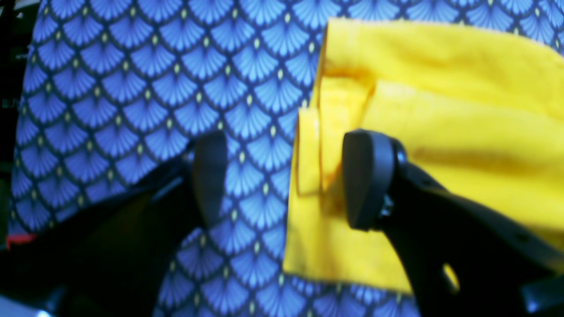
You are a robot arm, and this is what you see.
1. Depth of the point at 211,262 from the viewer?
~16.4 centimeters.
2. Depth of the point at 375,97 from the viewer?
~15.0 centimeters.
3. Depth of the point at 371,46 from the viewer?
~14.7 centimeters.
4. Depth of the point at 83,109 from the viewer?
~17.6 centimeters.
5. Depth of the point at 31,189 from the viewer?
~17.6 centimeters.
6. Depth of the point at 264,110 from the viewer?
~16.6 centimeters.
